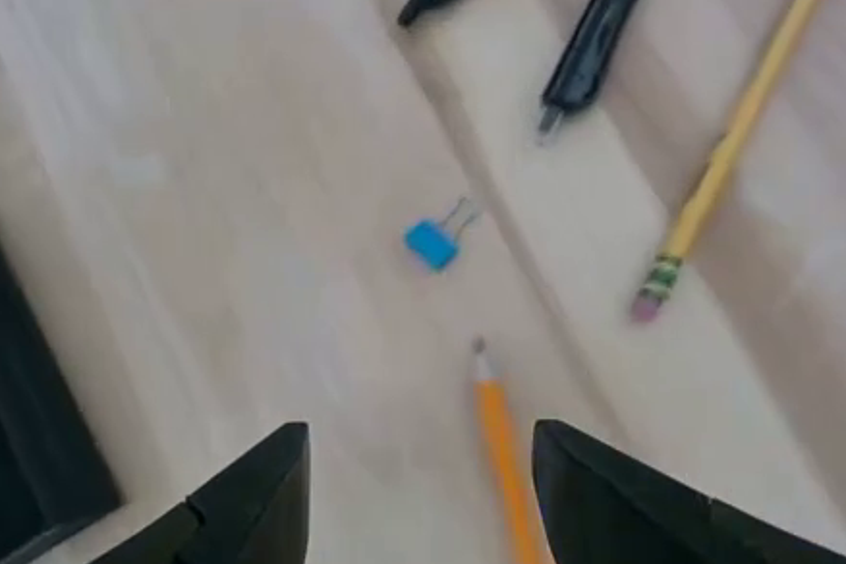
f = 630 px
To get the tool pointing straight at the yellow pencil @ column 702, row 203, which way do I go and by how much in inches? Tell me briefly.

That's 3.6 inches right and 1.1 inches up.

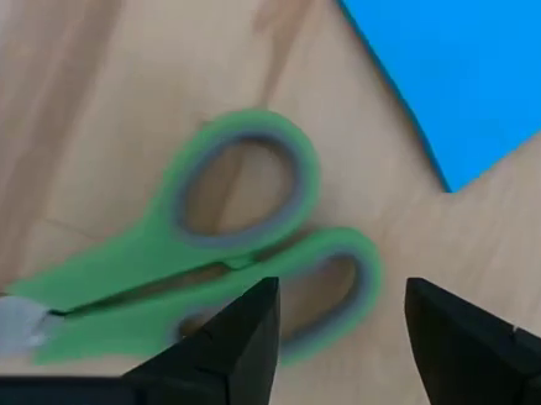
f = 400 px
To get the tool pointing straight at the scissors @ column 61, row 316, which way do I go and by how much in inches? Tell me briefly.

That's 3.0 inches left and 0.2 inches down.

